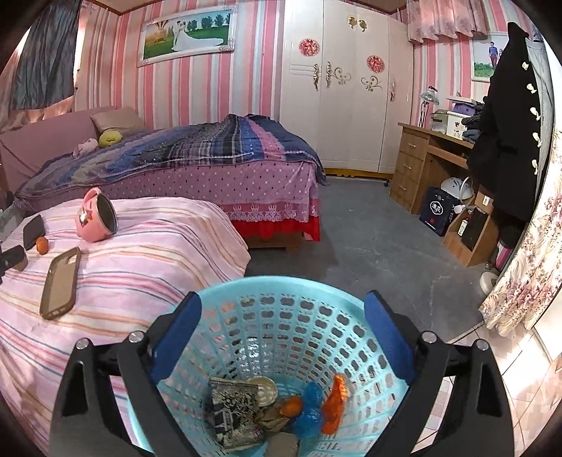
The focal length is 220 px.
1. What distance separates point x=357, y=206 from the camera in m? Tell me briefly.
Estimated at 1.7m.
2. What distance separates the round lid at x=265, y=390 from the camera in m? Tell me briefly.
Estimated at 0.3m.
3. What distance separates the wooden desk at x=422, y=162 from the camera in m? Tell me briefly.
Estimated at 1.4m.
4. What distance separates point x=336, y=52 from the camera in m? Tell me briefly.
Estimated at 1.6m.
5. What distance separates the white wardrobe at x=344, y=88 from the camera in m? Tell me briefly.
Estimated at 1.8m.
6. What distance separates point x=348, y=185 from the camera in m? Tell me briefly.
Estimated at 2.1m.
